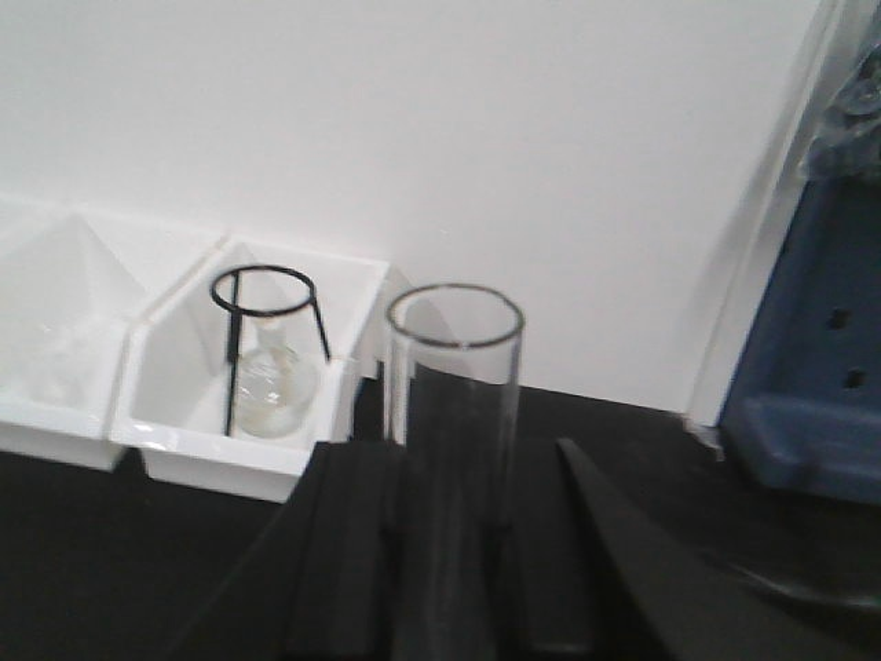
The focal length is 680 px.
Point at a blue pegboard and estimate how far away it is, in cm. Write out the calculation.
Position in the image: (803, 409)
Edges: (801, 200), (801, 490)
Apparent size = 490 − 200 = 290 px
Actual size ≈ 23.9 cm
Distance from the camera = focal length × actual size / apparent size = 680 × 23.9 / 290 = 56.0 cm
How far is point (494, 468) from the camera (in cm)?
9.9
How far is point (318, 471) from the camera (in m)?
0.10
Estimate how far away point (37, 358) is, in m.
0.60
